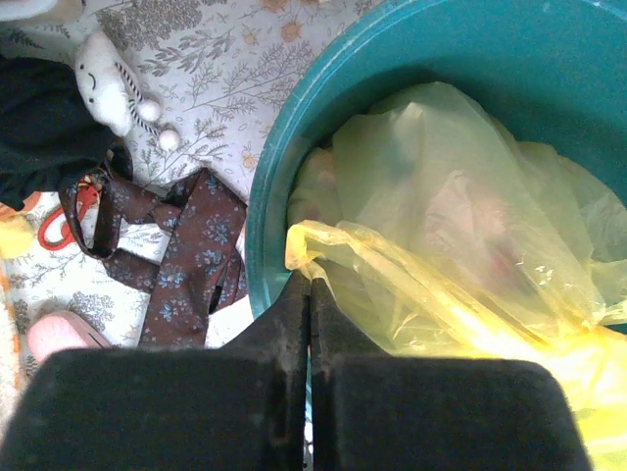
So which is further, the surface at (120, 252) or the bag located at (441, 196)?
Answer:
the surface at (120, 252)
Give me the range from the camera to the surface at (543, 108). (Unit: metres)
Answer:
0.239 metres
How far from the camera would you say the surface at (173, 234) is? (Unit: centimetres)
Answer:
39.5 centimetres
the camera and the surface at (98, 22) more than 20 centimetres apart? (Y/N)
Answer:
Y
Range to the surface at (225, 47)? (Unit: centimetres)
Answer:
40.6 centimetres
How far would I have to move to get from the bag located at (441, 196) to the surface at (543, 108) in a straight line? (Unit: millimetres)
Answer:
116 millimetres
